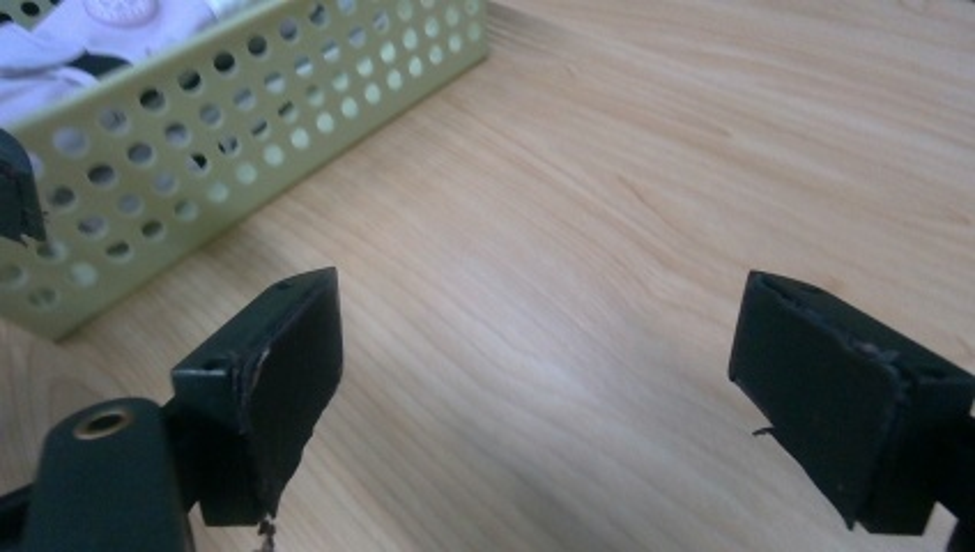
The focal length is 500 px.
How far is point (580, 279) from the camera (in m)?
0.200
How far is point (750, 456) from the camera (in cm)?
15.4
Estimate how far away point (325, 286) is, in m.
0.086
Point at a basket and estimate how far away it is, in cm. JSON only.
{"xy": [178, 143], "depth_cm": 19.8}
